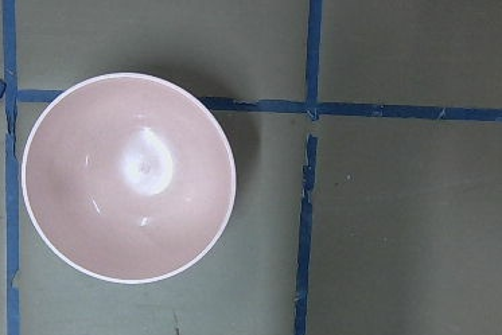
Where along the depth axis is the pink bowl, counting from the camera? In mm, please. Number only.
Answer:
496
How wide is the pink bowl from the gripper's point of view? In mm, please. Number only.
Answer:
150
